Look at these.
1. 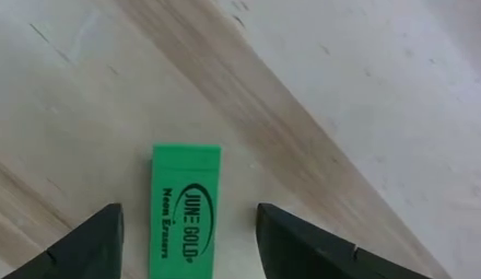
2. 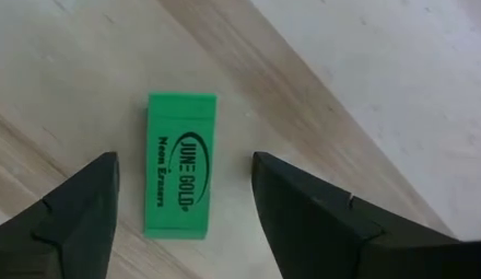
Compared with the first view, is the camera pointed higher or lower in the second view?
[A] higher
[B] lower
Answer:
[B]
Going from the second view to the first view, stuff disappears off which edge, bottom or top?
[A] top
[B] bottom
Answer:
[B]
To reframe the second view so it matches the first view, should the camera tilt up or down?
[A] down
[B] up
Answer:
[B]
